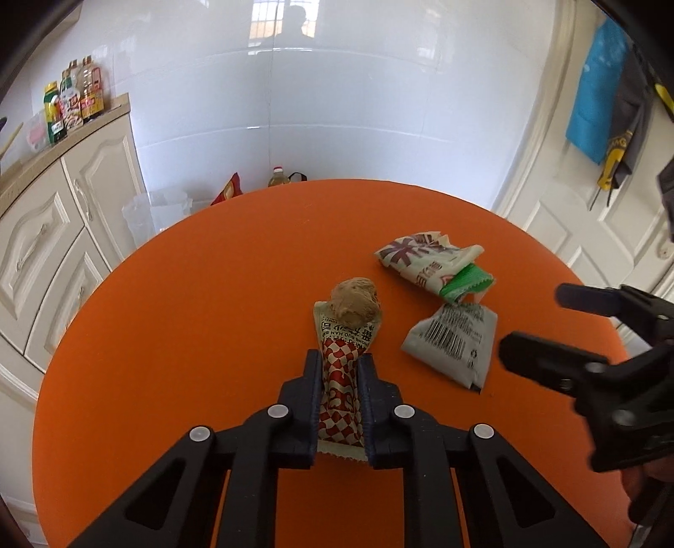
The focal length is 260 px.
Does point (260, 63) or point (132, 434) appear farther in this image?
point (260, 63)

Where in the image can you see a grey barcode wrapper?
(451, 344)

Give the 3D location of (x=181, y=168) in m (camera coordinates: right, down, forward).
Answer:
(-0.652, -0.483, 0.896)

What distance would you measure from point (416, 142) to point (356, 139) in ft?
0.873

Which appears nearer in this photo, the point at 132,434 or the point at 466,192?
the point at 132,434

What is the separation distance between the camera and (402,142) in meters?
0.980

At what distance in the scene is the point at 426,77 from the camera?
2.467 ft

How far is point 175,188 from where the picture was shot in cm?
93.9

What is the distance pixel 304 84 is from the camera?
0.747 metres

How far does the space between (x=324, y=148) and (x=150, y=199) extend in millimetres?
741

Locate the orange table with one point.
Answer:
[190,316]

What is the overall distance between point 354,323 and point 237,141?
1.017 m

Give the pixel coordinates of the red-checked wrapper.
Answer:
(342,382)

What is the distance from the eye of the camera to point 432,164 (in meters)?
1.076

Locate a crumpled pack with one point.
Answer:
(430, 264)

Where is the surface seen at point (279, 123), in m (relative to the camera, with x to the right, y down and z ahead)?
(-0.218, -0.603, 0.852)

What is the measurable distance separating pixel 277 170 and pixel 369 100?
1.495 ft

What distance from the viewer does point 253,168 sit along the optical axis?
0.981 m

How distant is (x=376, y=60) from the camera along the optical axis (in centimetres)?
69.5

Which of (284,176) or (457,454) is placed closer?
(457,454)

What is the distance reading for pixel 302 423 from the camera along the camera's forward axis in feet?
0.248
